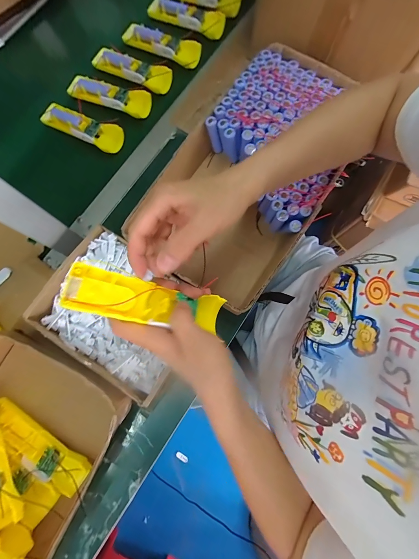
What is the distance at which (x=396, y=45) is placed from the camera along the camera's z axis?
39.5 cm

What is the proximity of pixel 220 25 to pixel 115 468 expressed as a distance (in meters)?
0.808

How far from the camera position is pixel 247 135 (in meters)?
0.407

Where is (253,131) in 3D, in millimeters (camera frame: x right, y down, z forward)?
(70, -236, 406)

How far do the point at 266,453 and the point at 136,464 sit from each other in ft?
0.725

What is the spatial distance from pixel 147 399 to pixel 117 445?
0.378 feet

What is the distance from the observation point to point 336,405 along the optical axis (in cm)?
21.6

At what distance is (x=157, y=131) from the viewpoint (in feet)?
1.602

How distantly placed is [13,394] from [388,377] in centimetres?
47.9

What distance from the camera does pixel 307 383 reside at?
243mm

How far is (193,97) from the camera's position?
507mm

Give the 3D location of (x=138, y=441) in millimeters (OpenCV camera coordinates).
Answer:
(-107, 245, 385)

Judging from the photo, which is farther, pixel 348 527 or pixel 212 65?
pixel 212 65

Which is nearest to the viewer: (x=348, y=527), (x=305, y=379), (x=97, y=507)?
(x=348, y=527)

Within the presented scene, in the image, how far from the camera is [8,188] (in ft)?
0.920

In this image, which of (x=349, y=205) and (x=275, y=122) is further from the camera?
(x=349, y=205)

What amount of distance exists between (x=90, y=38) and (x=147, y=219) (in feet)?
3.031

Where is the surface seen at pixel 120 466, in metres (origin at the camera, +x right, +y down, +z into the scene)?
(-0.134, 0.279, 0.381)

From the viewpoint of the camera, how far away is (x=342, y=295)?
0.249m

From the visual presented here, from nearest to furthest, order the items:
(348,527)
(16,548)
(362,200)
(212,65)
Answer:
(348,527), (16,548), (212,65), (362,200)

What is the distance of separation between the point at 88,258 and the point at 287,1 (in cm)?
55.9

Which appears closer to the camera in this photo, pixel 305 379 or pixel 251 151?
pixel 305 379

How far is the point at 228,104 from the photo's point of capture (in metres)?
0.414
